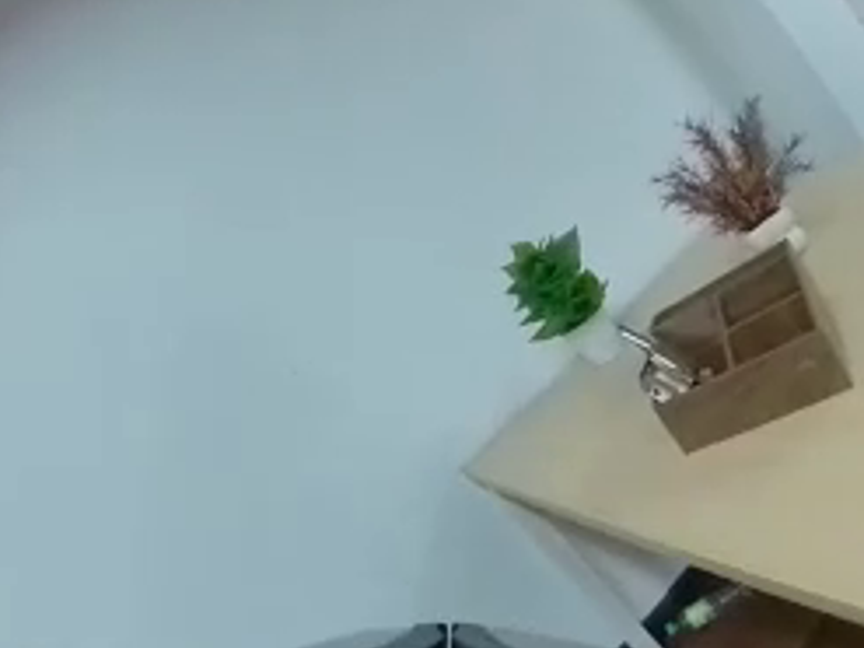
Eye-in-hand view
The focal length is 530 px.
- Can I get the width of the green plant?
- roughly 6.3in
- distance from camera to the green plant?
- roughly 38.8in
